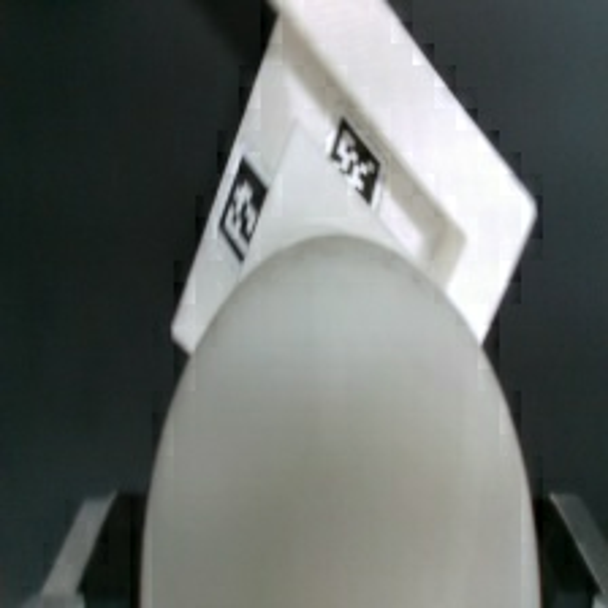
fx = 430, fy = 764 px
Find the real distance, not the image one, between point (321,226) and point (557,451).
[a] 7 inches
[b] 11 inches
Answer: a
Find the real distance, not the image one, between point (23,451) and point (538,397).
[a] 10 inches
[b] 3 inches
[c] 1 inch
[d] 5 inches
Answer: a
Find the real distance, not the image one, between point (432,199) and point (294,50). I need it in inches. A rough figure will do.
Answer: 3 inches
